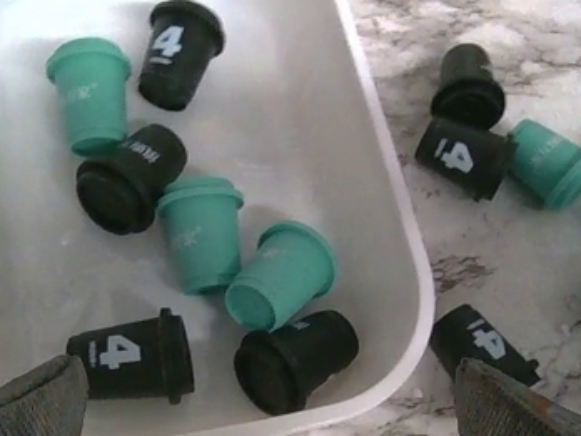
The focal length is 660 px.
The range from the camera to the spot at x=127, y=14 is 33.4 cm.
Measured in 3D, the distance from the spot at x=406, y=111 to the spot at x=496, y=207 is 6.9 cm.
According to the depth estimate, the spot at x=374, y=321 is 25.2 cm from the camera.
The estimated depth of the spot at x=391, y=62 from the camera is 36.5 cm.
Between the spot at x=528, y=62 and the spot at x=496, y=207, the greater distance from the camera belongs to the spot at x=528, y=62.
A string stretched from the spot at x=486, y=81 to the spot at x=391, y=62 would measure 6.0 cm.
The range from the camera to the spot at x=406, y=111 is 35.2 cm.
